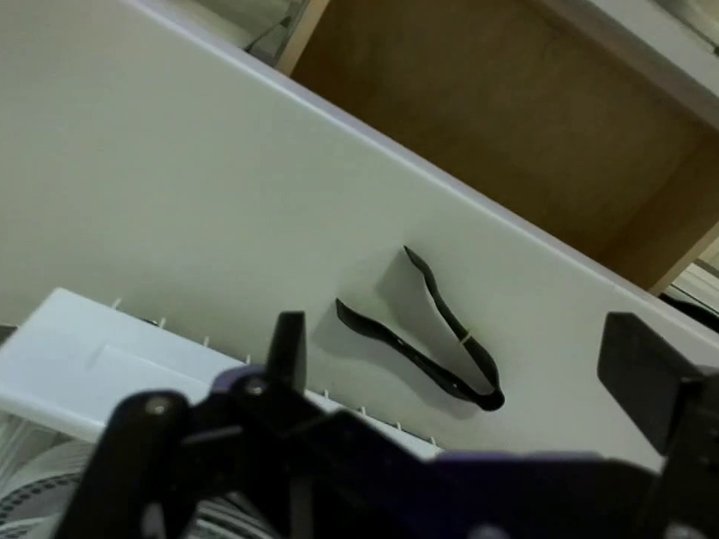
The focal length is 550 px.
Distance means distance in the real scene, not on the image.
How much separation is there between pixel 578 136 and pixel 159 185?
1.291 feet

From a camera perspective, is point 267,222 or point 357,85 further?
point 357,85

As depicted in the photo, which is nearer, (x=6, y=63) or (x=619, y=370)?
(x=619, y=370)

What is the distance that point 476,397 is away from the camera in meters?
0.45

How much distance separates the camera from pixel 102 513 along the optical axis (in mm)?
80

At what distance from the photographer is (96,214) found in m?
0.38

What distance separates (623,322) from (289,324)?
0.09 meters

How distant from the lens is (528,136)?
1.767 ft

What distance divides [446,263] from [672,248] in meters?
0.25

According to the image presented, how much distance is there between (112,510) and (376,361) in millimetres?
372

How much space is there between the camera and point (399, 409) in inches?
18.53

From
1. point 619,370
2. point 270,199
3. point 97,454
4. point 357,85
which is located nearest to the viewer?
point 97,454

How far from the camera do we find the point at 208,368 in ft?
1.21

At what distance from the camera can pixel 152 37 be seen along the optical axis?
33.0 centimetres

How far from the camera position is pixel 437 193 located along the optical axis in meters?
0.38

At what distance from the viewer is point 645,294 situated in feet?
1.47

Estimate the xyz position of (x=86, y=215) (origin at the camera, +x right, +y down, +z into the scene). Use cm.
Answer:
(-19.1, -3.7, 38.1)

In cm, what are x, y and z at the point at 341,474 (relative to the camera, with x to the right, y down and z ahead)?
(-0.3, 3.1, 8.4)

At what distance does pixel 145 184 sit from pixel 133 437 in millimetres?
307

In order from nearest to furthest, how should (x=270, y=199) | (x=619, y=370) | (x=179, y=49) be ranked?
1. (x=619, y=370)
2. (x=179, y=49)
3. (x=270, y=199)

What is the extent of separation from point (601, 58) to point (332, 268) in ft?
1.04

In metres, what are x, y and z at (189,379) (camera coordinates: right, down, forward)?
(-0.109, 0.071, 0.351)

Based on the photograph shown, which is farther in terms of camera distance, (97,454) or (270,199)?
(270,199)
